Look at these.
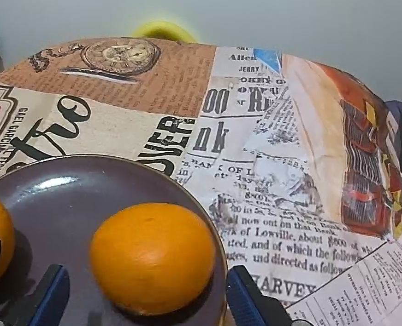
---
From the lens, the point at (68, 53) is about 41 cm away.
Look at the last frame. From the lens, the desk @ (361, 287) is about 16 cm away.
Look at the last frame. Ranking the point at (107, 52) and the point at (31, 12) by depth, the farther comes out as the point at (31, 12).
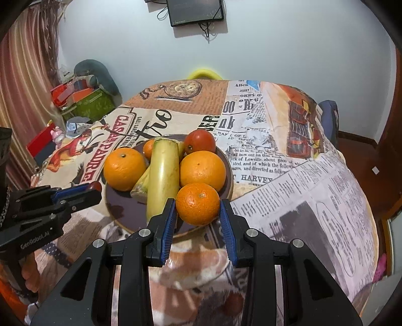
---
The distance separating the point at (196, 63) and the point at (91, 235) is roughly 127 cm.
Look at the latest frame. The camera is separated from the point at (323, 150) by 24 cm.
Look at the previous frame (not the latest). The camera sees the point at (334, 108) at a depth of 33 cm.
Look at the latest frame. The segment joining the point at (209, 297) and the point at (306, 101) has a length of 54 cm.
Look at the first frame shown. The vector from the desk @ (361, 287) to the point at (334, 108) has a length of 23 cm.
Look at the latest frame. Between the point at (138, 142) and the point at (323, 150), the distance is 40 cm.
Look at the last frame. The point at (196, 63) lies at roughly 104 cm from the camera.
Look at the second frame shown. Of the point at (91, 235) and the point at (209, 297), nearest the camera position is the point at (209, 297).
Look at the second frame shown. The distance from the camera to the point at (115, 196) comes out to 21 cm.
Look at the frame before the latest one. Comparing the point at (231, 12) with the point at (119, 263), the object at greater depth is the point at (231, 12).
